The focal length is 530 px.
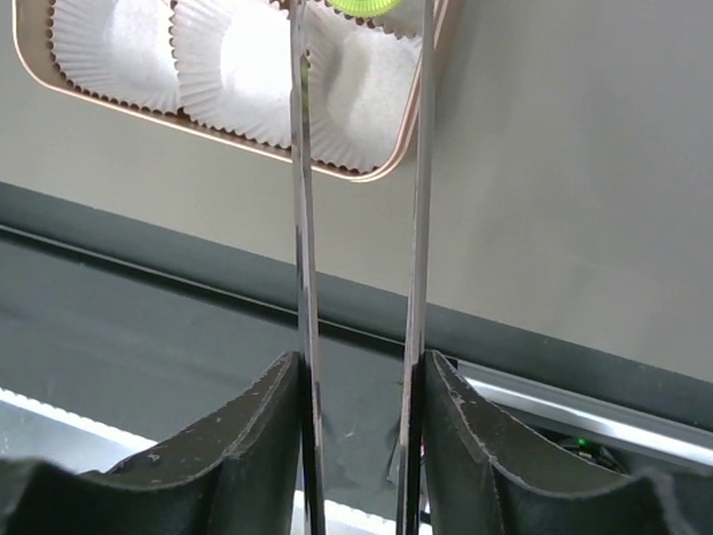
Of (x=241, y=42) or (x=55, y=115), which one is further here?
(x=55, y=115)

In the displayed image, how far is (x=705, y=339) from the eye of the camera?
256mm

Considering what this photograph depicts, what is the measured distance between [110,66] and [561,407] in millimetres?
304

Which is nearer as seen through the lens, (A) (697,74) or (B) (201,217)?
(A) (697,74)

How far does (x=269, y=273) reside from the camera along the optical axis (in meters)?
0.316

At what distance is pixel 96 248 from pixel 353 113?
0.199 m

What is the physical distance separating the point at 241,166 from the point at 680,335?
24.9 centimetres

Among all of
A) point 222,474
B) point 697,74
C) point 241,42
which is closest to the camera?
point 222,474

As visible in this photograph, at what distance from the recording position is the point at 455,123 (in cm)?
25.7

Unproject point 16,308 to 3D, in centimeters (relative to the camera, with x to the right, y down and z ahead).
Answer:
(-23.4, 2.8, 36.5)

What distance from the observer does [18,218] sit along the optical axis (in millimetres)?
354

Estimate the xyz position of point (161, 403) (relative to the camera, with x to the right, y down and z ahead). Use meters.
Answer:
(-0.132, 0.092, 0.354)

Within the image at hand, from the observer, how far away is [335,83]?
0.259m

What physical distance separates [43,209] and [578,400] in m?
0.351

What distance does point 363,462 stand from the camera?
32.4 cm

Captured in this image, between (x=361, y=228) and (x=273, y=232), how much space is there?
53 mm

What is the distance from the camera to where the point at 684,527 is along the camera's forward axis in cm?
3.0

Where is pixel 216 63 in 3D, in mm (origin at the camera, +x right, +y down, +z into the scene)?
(-68, -98, 259)

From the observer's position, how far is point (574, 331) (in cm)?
27.3

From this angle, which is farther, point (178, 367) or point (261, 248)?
point (178, 367)

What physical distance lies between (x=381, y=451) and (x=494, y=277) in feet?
0.426

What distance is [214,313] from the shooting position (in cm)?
32.5

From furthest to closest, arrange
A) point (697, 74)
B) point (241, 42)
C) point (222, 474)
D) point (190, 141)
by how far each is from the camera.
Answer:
point (190, 141)
point (241, 42)
point (697, 74)
point (222, 474)
